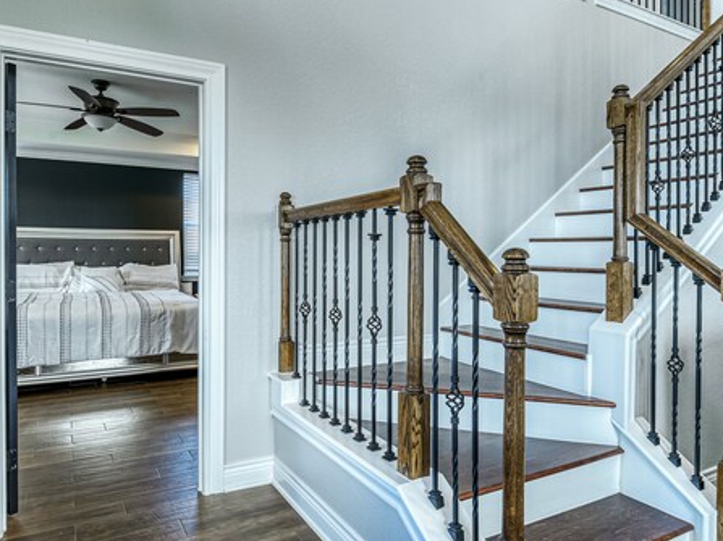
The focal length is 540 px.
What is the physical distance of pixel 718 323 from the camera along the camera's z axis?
103 inches

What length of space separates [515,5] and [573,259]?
5.39 ft

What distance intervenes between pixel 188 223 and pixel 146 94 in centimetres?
264

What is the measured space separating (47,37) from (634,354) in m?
2.65

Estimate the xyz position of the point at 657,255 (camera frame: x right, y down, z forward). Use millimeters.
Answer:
(1179, -60, 2229)

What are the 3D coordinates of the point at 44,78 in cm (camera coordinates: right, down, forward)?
(-255, -155, 416)

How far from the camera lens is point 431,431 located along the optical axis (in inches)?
72.5

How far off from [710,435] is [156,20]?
3.13 metres

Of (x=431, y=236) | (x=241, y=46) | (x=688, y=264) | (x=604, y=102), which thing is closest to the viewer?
(x=431, y=236)

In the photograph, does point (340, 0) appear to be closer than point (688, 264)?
No

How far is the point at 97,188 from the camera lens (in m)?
6.39

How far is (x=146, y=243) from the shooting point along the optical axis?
21.9 ft

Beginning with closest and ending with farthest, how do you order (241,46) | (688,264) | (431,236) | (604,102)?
(431,236) < (688,264) < (241,46) < (604,102)

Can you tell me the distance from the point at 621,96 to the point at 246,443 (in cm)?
228

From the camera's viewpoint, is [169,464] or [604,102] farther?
[604,102]

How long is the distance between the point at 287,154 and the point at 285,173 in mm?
96

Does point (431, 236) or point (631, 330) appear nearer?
point (431, 236)

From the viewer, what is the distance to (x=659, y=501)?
2.06 metres

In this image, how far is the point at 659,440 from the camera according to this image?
2152mm

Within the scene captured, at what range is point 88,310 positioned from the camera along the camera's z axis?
4.46 metres

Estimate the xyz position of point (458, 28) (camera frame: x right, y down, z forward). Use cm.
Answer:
(56, -143, 317)

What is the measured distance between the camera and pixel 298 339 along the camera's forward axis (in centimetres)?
269

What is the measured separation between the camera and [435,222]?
5.10 ft
